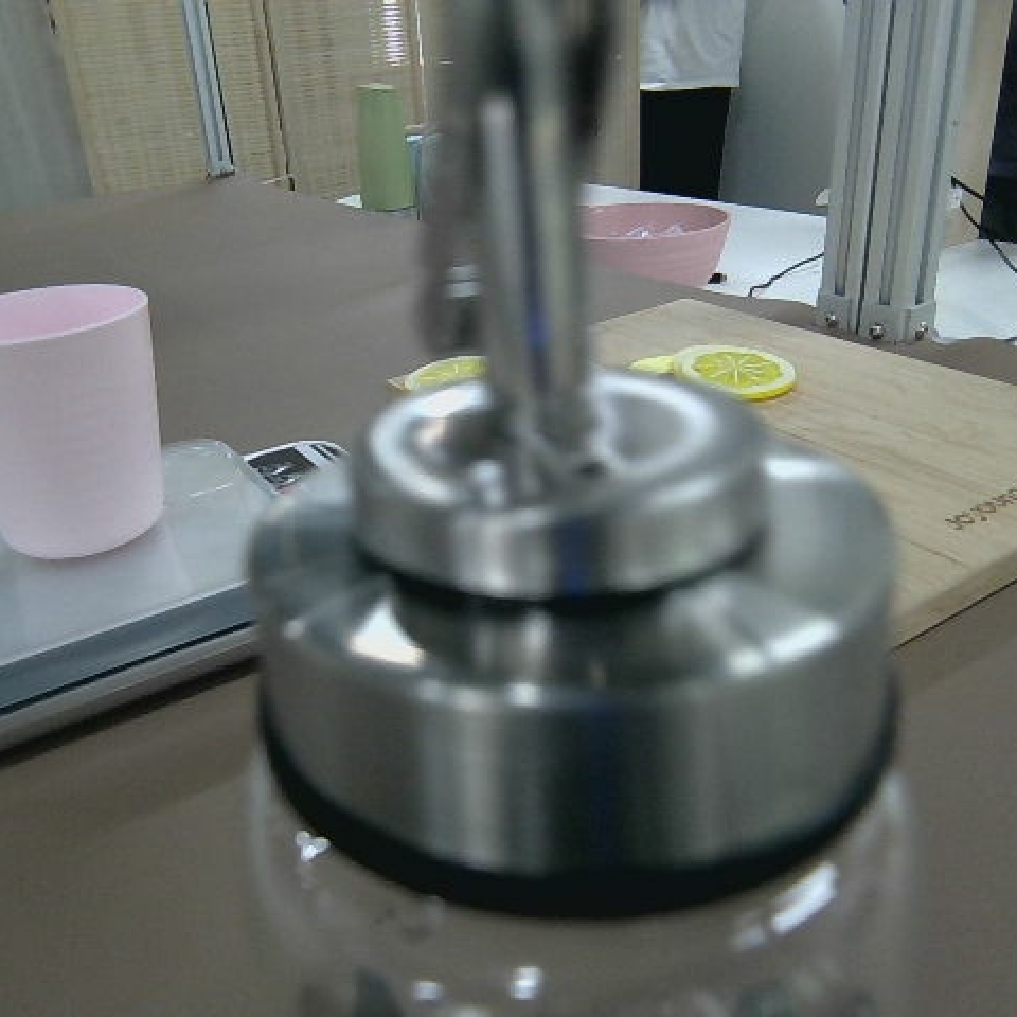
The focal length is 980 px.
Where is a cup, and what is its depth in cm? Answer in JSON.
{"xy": [39, 414], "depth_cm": 31.3}
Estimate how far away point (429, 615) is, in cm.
20.7
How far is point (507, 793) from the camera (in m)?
0.194
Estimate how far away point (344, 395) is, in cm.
60.2
